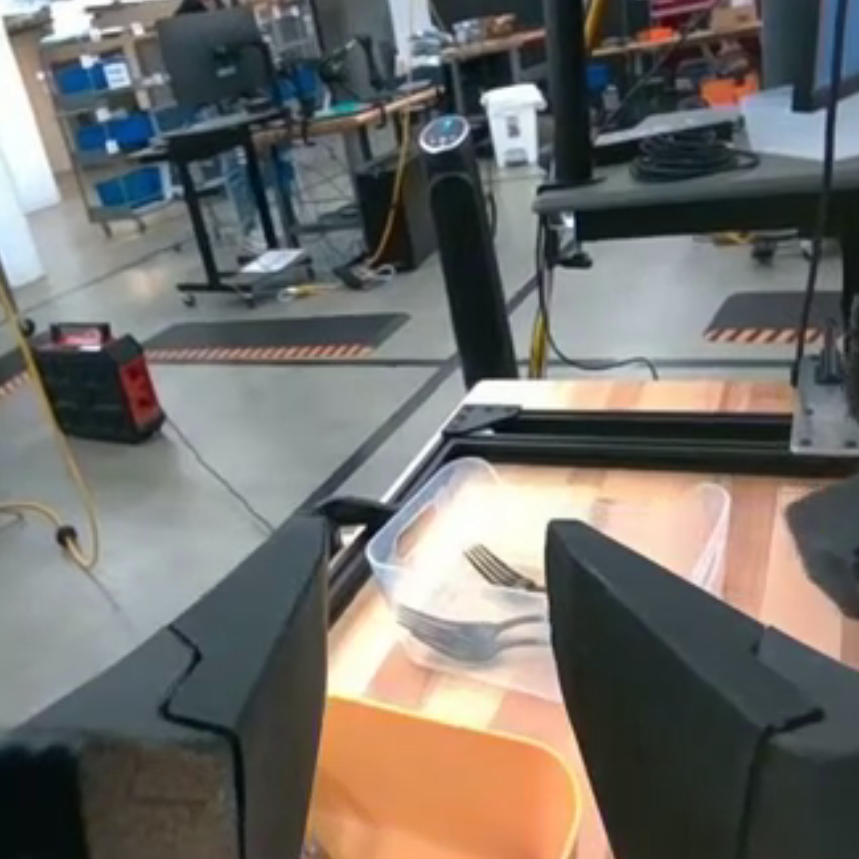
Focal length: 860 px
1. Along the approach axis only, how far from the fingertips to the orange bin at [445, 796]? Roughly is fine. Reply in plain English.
The remaining forward travel before the fingers are even with the orange bin at [445, 796] is 0.22 m.
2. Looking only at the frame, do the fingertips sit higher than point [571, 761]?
Yes.
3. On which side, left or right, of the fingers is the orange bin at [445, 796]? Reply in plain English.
The side of the gripper that the orange bin at [445, 796] is on is the right.
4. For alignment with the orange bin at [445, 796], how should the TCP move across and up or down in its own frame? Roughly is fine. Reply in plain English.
The sideways and vertical offset from the gripper's axis to the orange bin at [445, 796] is 0.03 m to the right and 0.26 m down.
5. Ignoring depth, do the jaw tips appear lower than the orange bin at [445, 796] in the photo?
No.
